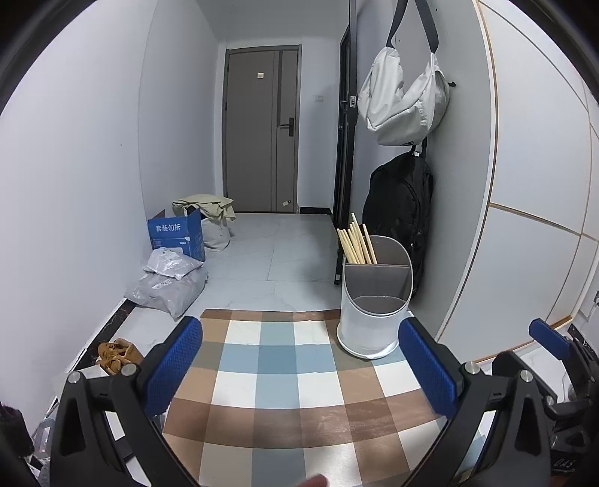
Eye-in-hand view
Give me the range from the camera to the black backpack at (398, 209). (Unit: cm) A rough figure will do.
52

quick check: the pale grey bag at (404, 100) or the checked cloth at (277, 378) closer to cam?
checked cloth

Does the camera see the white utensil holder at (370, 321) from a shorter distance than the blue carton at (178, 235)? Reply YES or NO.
YES.

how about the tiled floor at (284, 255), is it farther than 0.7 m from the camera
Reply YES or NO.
YES.

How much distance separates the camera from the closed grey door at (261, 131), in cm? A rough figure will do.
216

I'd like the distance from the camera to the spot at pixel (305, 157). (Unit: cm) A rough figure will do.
230

